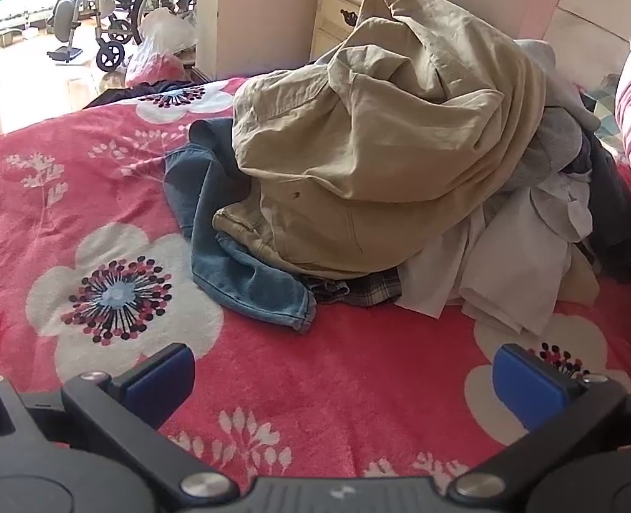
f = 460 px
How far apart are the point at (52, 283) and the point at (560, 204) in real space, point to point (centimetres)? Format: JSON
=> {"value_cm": 64.9}
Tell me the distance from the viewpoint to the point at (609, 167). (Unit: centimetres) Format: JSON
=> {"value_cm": 54.3}
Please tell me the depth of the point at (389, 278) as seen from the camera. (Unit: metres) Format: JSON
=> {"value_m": 0.530}
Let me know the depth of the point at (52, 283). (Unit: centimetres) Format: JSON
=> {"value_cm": 53.4}
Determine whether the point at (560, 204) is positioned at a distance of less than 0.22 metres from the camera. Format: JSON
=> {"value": false}
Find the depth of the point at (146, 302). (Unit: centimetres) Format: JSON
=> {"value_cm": 53.1}
